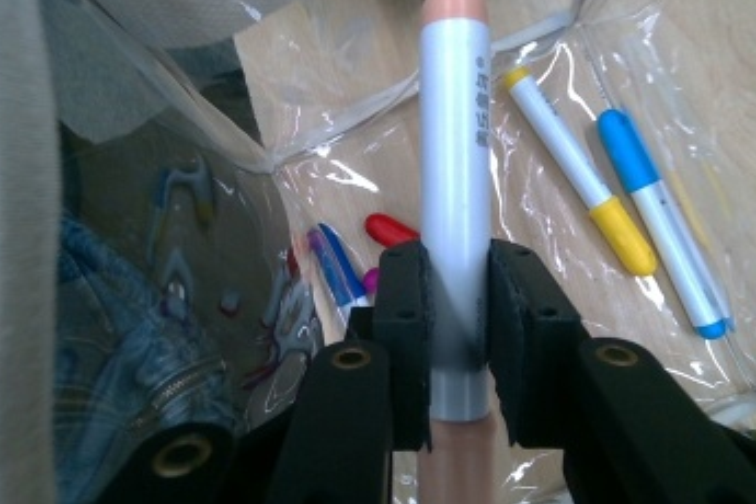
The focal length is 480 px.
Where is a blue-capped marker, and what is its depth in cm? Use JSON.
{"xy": [700, 292], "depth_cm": 25.0}
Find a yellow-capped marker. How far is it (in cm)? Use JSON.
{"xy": [625, 239], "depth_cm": 25.3}
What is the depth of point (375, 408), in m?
0.06
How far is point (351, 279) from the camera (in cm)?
25.6
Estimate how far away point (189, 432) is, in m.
0.06
